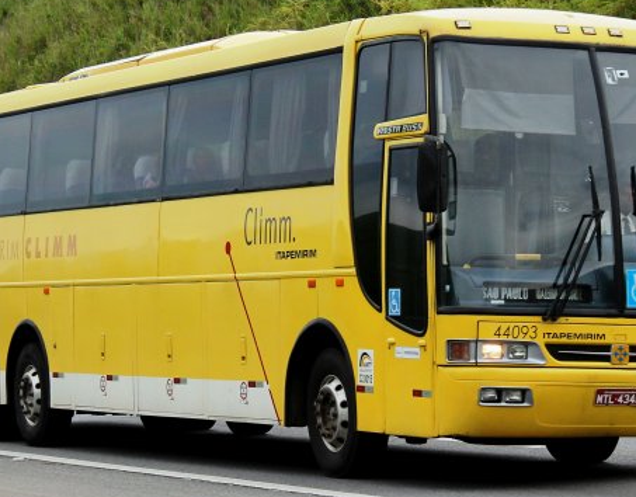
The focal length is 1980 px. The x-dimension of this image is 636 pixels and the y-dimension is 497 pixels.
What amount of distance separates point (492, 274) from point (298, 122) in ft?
9.22

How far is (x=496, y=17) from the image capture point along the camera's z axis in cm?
1505

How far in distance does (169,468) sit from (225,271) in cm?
180

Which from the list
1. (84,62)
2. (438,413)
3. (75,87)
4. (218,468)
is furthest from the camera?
(84,62)

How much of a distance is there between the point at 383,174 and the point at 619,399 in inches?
96.9

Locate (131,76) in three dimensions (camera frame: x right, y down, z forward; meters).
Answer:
(-1.86, -1.72, 19.77)

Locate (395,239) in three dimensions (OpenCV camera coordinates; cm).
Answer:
(58, -7, 1489)

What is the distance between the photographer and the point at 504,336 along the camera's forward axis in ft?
46.8

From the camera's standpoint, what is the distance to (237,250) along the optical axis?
17.3 meters

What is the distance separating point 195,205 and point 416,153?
12.4 feet

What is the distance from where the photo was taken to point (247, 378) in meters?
17.1

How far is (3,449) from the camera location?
20.4 meters

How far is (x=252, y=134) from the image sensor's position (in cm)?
1714

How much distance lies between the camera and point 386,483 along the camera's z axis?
15130 millimetres

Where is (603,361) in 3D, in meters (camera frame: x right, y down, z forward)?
(2.09, 0.83, 14.52)

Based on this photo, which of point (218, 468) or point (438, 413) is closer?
point (438, 413)

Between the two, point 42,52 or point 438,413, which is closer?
point 438,413

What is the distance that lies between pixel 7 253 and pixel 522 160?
349 inches

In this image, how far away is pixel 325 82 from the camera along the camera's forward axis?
1610 cm

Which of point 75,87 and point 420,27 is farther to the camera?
point 75,87

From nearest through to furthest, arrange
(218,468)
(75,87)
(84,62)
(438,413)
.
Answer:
(438,413) < (218,468) < (75,87) < (84,62)

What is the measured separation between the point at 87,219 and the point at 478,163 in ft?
21.9

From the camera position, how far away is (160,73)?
19093 mm
